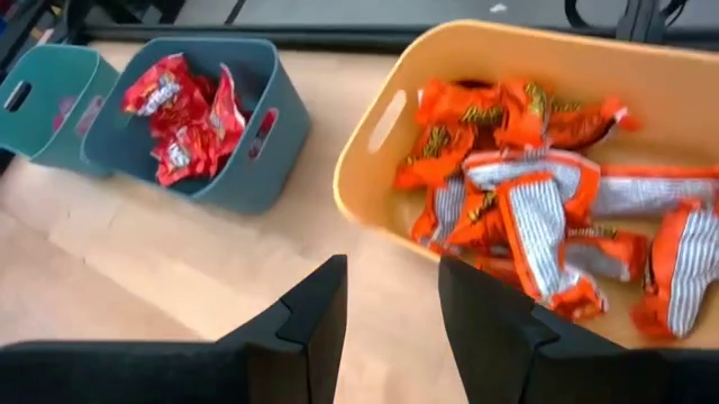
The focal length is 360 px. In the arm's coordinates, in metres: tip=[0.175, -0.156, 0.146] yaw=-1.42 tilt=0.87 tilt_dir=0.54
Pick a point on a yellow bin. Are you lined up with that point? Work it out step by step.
Yellow bin: at (383, 136)
Going straight down, the gripper lands at: (474, 320)
Offset right in the picture: about -0.038 m
Offset up in the picture: about 0.117 m
Picture right, in the arm's axes = (cos(yaw), sin(yaw)) = (cos(-1.42), sin(-1.42)) = (0.150, -0.989)
Picture up, in the arm's axes = (-sin(yaw), cos(yaw)) = (0.989, 0.150)
Move = offset right * picture right + offset up * picture up = -0.038 * (0.150, -0.989) + 0.117 * (0.989, 0.150) = (0.110, 0.055) m
Target = tip + move = (0.175, -0.156) + (0.110, 0.055) = (0.285, -0.101) m
Length of the move = sqrt(0.110^2 + 0.055^2) = 0.123 m
Lined up (within 0.02 m)? 0.123 >= 0.02, so no
